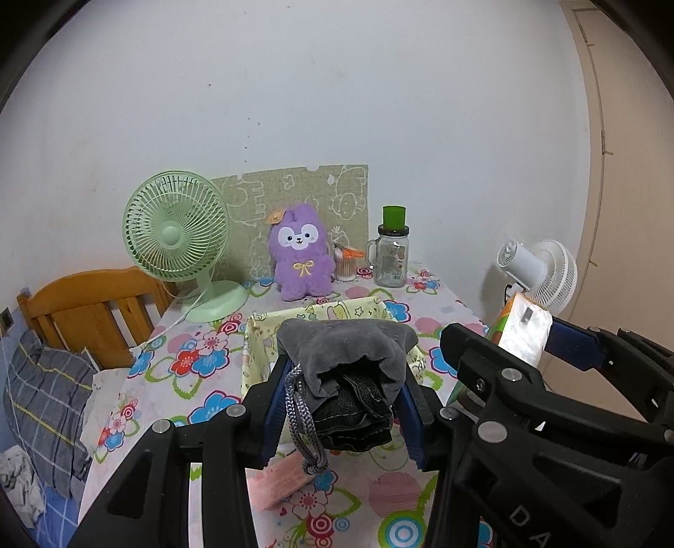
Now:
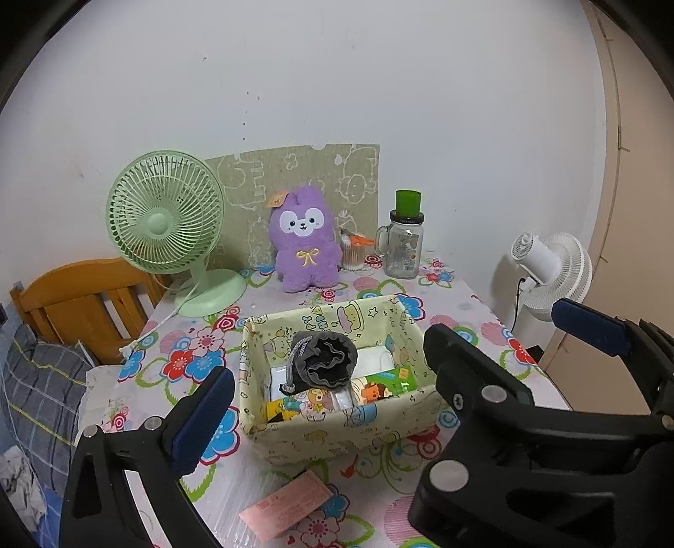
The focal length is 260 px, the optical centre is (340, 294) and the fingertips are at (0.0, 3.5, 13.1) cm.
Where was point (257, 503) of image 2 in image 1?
[253, 475]
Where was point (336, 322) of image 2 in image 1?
[327, 320]
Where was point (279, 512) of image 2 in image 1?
[272, 483]
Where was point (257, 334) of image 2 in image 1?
[258, 330]
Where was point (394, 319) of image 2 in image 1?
[378, 318]
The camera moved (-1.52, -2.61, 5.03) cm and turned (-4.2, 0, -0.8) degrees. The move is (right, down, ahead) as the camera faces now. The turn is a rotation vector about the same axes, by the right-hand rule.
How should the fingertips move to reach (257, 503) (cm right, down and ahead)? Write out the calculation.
Match in image 1: (253, 475)
Lens distortion: too large to triangulate
Estimated depth ≈ 18.3 cm
Right of the camera ≈ -8.1 cm
Down from the camera ≈ 20.3 cm
Offset = (right, down, depth) - fingertips = (-8.1, 20.3, 18.3) - (0.0, 3.5, 13.1) = (-8.1, 16.8, 5.2) cm
Is that point where the fingertips would close? no
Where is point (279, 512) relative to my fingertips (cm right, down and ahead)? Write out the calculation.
Match in image 1: (272, 483)
Lens distortion: too large to triangulate
Estimated depth ≈ 17.8 cm
Right of the camera ≈ -5.8 cm
Down from the camera ≈ 20.7 cm
Offset = (right, down, depth) - fingertips = (-5.8, 20.7, 17.8) - (0.0, 3.5, 13.1) = (-5.8, 17.2, 4.7) cm
Is that point where the fingertips would close? no
